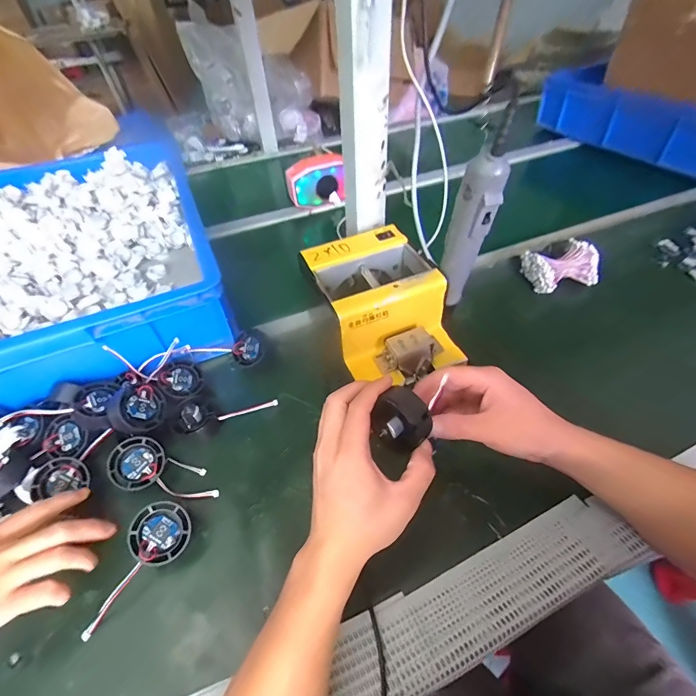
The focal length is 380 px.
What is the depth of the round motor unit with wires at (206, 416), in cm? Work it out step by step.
Endpoints: (176, 431), (276, 399)
Physical size ≈ 12.8 cm
Size in the image = √((276 - 176)² + (431 - 399)²) = 105 px
Distance = focal length · physical size / size in the image = 380 · 12.8 / 105 = 46.3 cm
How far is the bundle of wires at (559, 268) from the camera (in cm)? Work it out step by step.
Endpoints: (519, 272), (600, 259)
Physical size ≈ 12.5 cm
Size in the image = √((600 - 519)² + (272 - 259)²) = 82 px
Distance = focal length · physical size / size in the image = 380 · 12.5 / 82 = 57.9 cm
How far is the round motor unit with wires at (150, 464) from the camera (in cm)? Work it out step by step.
Endpoints: (107, 473), (219, 490)
Physical size ≈ 11.9 cm
Size in the image = √((219 - 107)² + (490 - 473)²) = 113 px
Distance = focal length · physical size / size in the image = 380 · 11.9 / 113 = 40.0 cm
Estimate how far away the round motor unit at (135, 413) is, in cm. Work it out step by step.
Endpoints: (106, 408), (165, 408)
Physical size ≈ 6.7 cm
Size in the image = 165 - 106 = 59 px
Distance = focal length · physical size / size in the image = 380 · 6.7 / 59 = 43.2 cm
